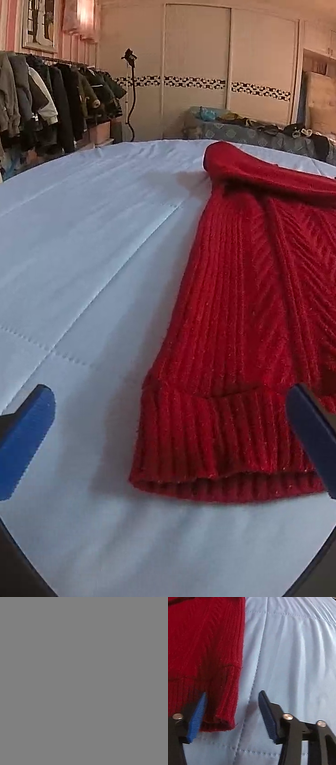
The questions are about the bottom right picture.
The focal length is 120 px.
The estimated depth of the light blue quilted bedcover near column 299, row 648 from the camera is 0.17 m.
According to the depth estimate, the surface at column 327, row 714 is 0.12 m from the camera.
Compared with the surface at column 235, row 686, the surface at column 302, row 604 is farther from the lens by 0.14 m.
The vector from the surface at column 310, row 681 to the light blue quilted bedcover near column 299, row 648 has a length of 0.06 m.
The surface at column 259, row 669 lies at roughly 0.15 m from the camera.
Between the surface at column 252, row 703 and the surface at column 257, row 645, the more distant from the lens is the surface at column 257, row 645.
